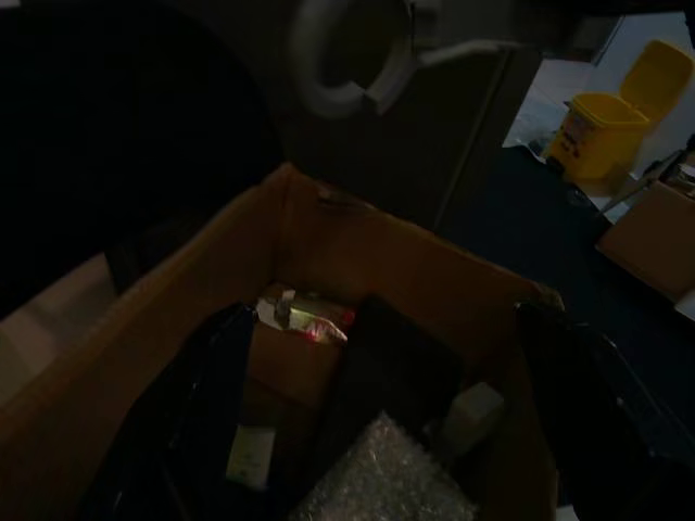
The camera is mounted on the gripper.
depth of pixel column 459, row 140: 0.644 m
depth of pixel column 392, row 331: 0.488 m
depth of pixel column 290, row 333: 0.511 m
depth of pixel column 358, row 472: 0.342 m
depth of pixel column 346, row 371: 0.431 m
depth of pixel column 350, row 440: 0.379 m
